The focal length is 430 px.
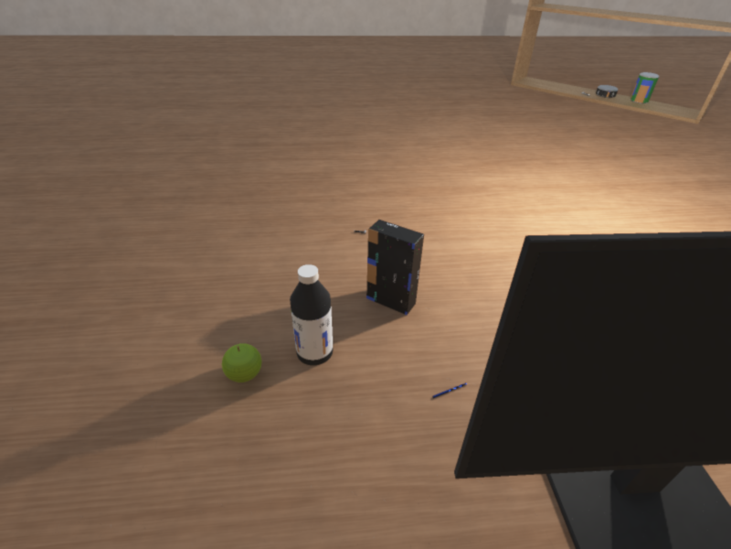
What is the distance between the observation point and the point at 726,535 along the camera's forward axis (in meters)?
0.52

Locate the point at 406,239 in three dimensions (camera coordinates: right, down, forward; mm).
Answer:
(70, -60, 728)

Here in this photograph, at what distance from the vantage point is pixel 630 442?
17.70 inches

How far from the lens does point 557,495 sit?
0.55 m

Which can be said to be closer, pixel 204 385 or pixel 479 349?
pixel 204 385

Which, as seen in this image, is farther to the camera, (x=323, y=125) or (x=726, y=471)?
(x=323, y=125)

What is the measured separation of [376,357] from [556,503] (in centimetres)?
33.3

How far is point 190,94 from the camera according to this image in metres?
1.88

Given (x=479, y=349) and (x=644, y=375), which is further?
(x=479, y=349)

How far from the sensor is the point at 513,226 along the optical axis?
3.536 ft

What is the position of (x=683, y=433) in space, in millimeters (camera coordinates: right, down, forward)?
(331, 165, 444)

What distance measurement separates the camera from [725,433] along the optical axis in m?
0.45

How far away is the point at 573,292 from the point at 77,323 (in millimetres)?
842

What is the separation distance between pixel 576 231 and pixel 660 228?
22.5 centimetres

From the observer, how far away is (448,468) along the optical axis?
1.932 ft

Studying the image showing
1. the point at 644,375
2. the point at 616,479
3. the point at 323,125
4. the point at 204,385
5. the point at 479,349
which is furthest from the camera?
the point at 323,125

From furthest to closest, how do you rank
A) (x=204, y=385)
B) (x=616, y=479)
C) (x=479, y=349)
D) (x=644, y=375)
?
(x=479, y=349)
(x=204, y=385)
(x=616, y=479)
(x=644, y=375)

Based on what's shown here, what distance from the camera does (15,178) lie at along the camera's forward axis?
4.042 feet

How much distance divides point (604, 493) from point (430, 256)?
55.3 cm

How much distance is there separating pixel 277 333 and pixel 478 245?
51.8 centimetres

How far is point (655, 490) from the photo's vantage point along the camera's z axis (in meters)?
0.56

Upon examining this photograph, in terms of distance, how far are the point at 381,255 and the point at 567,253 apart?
499mm

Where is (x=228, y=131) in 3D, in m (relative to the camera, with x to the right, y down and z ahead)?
(-0.497, -0.520, 1.548)
